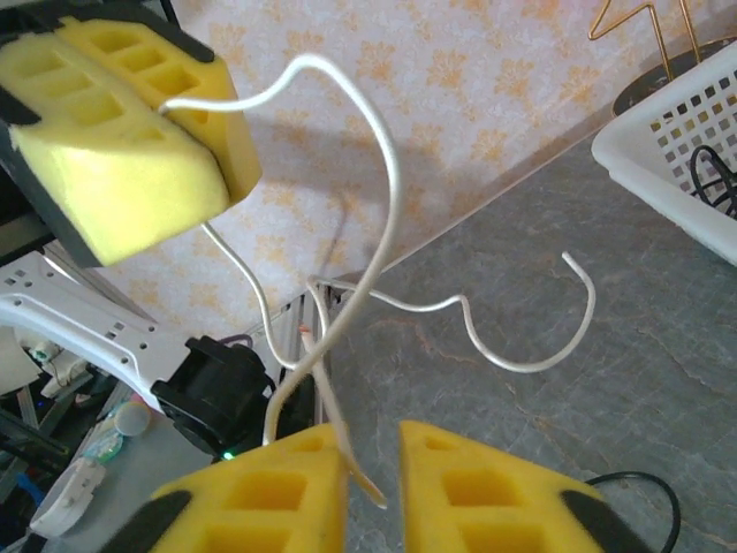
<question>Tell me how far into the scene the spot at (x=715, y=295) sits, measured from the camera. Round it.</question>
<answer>approximately 31 cm</answer>
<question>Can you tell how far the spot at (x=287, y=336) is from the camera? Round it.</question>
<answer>approximately 66 cm</answer>
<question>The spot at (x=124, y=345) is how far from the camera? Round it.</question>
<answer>approximately 39 cm</answer>
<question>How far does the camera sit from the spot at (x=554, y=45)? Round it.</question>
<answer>approximately 59 cm</answer>
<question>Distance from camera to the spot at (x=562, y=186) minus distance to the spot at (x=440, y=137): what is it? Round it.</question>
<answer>approximately -12 cm</answer>
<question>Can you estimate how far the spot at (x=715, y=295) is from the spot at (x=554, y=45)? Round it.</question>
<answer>approximately 42 cm</answer>
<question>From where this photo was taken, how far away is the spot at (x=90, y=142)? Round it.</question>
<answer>approximately 9 cm</answer>
